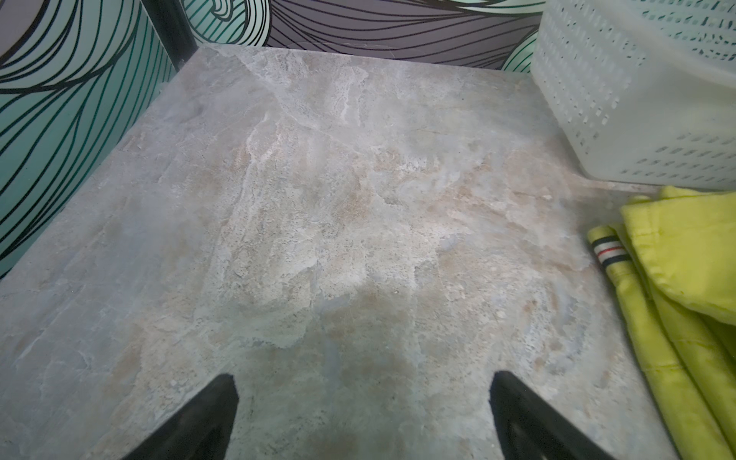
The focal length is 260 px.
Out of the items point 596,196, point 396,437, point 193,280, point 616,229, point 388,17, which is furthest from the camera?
point 388,17

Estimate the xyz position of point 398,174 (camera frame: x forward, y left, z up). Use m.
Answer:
(0.231, -0.031, 0.049)

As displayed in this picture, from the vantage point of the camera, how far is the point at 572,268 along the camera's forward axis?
0.19 meters

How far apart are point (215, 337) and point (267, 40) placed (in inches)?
14.52

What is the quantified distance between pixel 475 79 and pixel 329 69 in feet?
0.61

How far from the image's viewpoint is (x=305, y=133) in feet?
0.83

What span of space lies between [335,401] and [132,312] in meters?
0.13

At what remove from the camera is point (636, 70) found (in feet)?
0.60

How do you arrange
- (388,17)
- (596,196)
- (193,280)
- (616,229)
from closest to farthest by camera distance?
(193,280) → (616,229) → (596,196) → (388,17)

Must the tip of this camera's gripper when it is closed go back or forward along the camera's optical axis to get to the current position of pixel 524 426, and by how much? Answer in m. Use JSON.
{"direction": "back", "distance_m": 0.019}

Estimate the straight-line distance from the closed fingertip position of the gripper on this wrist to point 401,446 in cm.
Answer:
6.4

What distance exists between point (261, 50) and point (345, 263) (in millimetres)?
318

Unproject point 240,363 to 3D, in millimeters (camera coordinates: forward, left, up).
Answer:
(146, 70, -69)

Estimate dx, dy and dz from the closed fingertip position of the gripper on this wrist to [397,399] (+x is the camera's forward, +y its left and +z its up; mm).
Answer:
(46, -18, -35)

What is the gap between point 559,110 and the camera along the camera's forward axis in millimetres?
265

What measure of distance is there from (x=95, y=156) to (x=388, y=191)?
302mm

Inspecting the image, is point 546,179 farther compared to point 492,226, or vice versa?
point 546,179

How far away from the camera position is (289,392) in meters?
0.14

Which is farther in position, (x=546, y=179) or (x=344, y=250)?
(x=546, y=179)

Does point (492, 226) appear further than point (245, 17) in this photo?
No

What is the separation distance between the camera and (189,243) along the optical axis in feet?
0.60

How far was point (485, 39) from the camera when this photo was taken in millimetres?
337

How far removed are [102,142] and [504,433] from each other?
40.2 centimetres

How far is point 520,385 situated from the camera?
0.08m

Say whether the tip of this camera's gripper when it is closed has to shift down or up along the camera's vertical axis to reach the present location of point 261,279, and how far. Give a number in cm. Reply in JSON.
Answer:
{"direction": "up", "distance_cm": 2.2}

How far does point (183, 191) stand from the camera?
0.21 m

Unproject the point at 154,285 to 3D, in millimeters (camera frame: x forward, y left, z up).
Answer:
(167, 136, -32)
